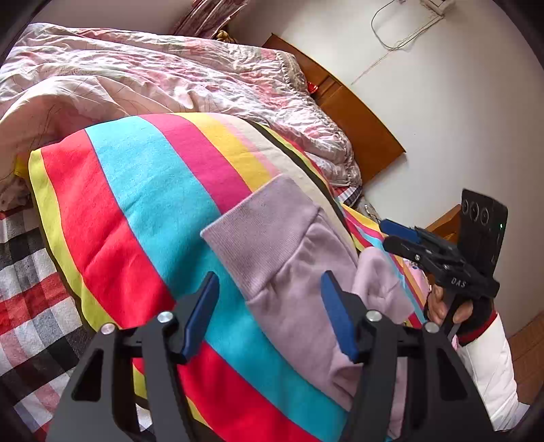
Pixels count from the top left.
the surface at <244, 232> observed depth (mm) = 163
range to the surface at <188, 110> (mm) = 393
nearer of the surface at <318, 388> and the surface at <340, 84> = surface at <318, 388>
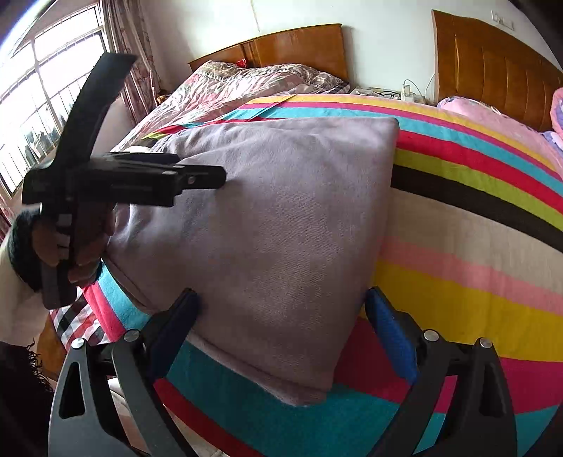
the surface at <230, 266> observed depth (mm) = 116
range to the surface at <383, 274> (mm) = 138
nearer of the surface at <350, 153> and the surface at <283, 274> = surface at <283, 274>
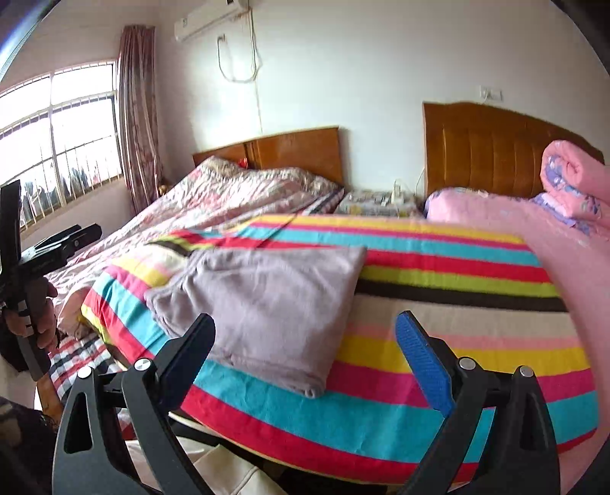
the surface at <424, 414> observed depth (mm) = 178
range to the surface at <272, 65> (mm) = 1454
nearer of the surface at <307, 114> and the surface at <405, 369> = surface at <405, 369>
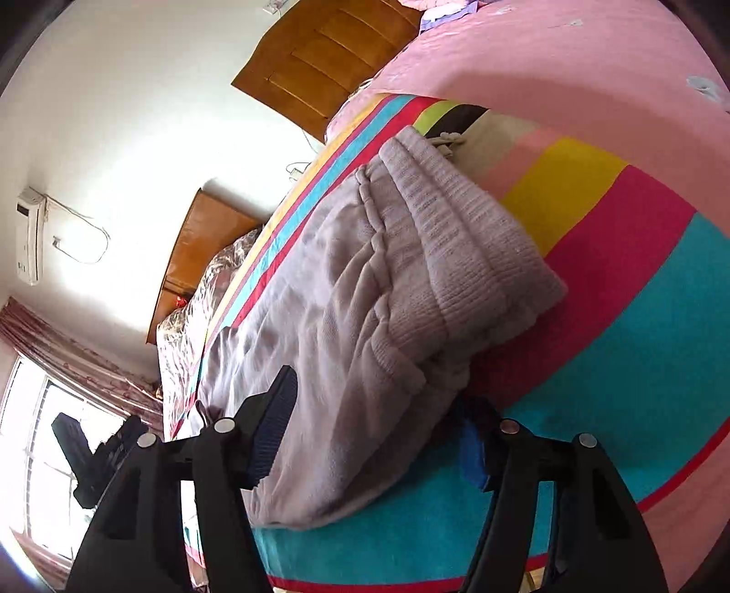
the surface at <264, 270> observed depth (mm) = 447
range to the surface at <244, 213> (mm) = 1610
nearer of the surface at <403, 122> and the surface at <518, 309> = surface at <518, 309>
